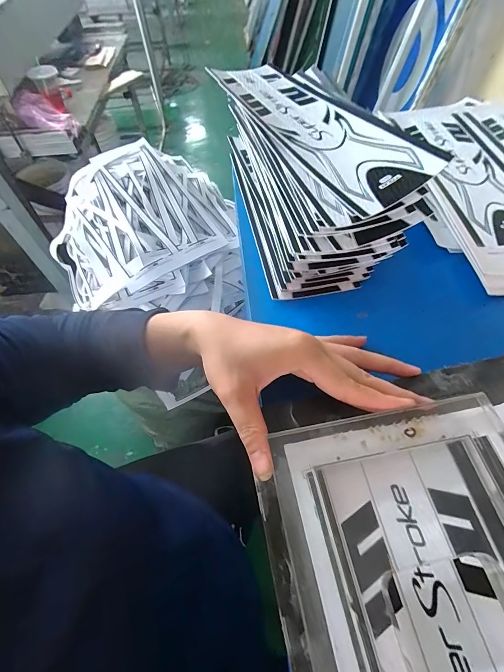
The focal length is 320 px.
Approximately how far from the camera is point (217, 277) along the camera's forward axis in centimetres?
70.1

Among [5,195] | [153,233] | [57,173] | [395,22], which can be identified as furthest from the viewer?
[57,173]

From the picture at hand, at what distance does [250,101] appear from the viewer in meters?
0.37

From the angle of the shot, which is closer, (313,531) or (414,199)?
(313,531)

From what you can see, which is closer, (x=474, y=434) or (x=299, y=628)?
(x=299, y=628)

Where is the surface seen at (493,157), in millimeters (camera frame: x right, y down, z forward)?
(316, -234, 417)

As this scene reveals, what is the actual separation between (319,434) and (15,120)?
1718 mm

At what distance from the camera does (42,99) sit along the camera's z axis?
4.386 feet

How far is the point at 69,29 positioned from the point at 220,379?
280.7cm

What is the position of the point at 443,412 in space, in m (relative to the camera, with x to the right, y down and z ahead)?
(0.135, 0.054, 0.224)

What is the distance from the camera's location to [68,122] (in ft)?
4.14

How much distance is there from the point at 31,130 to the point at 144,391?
122.9cm

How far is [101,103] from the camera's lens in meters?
1.55

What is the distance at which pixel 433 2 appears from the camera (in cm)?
120.4

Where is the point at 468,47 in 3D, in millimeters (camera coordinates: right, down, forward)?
(872, -1164, 1283)

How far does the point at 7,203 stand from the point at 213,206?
1.645 feet

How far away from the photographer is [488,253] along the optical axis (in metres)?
0.33

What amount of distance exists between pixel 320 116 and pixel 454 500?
14.95 inches

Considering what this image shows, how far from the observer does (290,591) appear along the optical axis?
0.601 feet

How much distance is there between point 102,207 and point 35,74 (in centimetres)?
110.7

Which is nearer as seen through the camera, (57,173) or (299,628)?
(299,628)

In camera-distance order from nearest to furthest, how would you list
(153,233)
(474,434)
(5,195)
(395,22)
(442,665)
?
(442,665) → (474,434) → (153,233) → (5,195) → (395,22)

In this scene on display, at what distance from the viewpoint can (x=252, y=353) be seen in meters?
0.22
